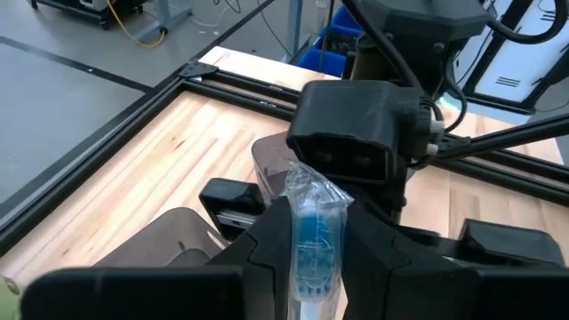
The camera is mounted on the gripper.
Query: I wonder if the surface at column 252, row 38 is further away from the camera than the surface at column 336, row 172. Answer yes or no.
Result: yes
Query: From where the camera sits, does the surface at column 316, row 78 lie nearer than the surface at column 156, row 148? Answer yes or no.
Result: no
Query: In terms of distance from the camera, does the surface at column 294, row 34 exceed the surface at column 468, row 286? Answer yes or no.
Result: yes
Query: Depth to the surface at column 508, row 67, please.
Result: approx. 150.9 cm
